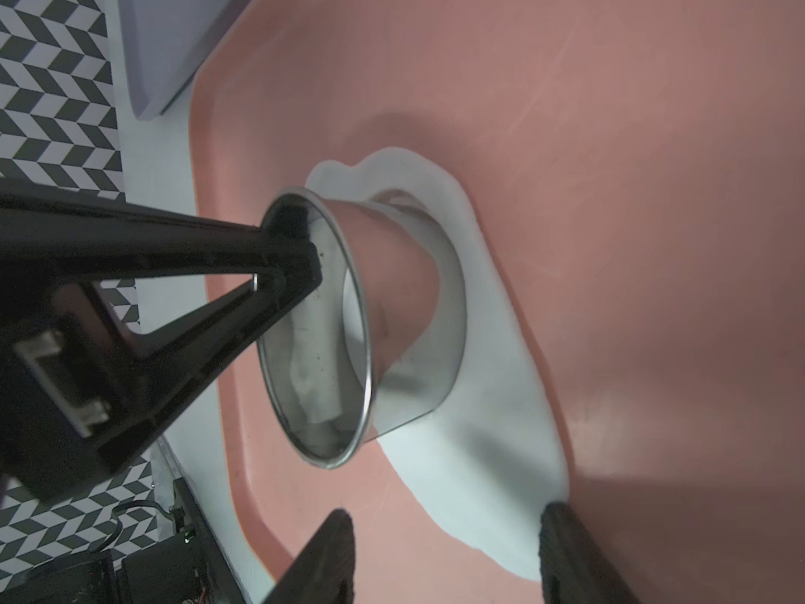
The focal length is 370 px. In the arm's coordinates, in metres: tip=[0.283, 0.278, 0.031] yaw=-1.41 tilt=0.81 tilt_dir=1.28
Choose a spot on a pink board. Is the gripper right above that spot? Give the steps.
Pink board: at (673, 119)
Going straight down, the gripper lands at: (478, 485)
Error right in the picture: about 0.040 m
Error up in the picture: about 0.086 m
Picture right, in the arm's axes = (cos(yaw), sin(yaw)) = (cos(-1.41), sin(-1.41)) = (0.160, -0.987)
Picture up, in the arm's axes = (-sin(yaw), cos(yaw)) = (0.987, 0.160)
Move = error right * picture right + error up * picture up = 0.040 * (0.160, -0.987) + 0.086 * (0.987, 0.160) = (0.091, -0.026) m
Goal = tip + move = (0.283, 0.278) + (0.091, -0.026) = (0.374, 0.252) m
Length of the move = sqrt(0.091^2 + (-0.026)^2) = 0.095 m
Lined up (within 0.02 m)? 0.095 >= 0.02, so no
